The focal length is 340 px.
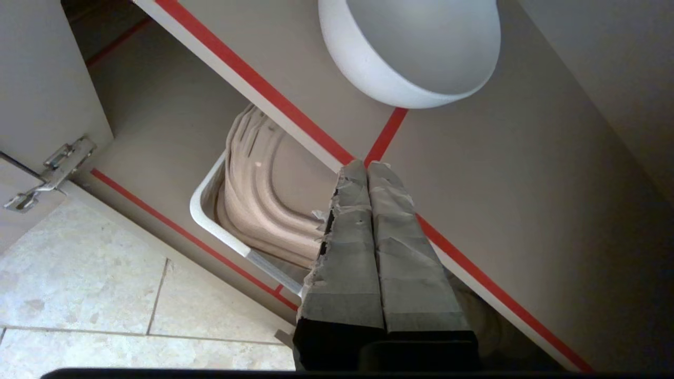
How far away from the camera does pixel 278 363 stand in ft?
2.174

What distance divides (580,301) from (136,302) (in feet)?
2.021

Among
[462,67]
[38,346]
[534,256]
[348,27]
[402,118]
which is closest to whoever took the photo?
[348,27]

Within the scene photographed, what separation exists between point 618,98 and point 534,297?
0.746 ft

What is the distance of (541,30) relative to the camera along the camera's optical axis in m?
0.334

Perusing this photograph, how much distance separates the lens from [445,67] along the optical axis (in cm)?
20.7

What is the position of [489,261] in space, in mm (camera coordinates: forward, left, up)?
(270, -120, -53)

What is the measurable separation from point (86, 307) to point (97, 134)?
0.281m

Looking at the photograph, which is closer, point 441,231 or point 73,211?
point 441,231

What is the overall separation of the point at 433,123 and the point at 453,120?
22mm

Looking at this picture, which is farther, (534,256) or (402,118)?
(534,256)

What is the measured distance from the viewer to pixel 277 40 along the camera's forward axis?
202mm

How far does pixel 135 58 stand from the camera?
0.553 metres

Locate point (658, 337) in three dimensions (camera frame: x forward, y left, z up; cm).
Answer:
(37.2, -35.0, -15.7)

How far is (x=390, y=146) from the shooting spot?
0.236m

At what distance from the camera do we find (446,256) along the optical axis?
25.5 centimetres

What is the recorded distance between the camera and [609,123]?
372mm

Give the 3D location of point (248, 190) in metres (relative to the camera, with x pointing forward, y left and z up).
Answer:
(0.292, 0.076, 0.003)

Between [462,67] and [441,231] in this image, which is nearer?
[462,67]

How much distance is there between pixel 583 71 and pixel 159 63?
596 mm

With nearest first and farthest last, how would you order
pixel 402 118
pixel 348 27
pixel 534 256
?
pixel 348 27 → pixel 402 118 → pixel 534 256

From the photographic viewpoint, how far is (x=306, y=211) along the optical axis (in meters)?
0.304

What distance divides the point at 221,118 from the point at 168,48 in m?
0.146
